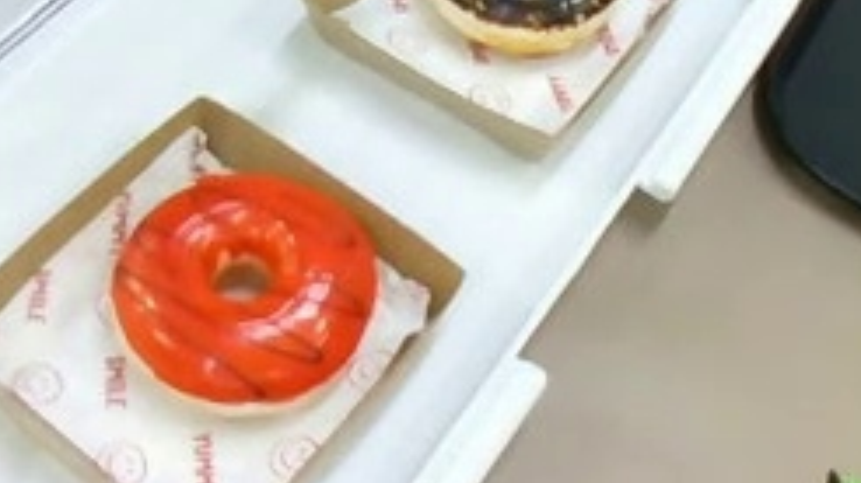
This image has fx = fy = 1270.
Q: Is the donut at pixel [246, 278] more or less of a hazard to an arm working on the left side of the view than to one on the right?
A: more
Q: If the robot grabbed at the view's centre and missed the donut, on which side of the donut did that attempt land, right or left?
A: right
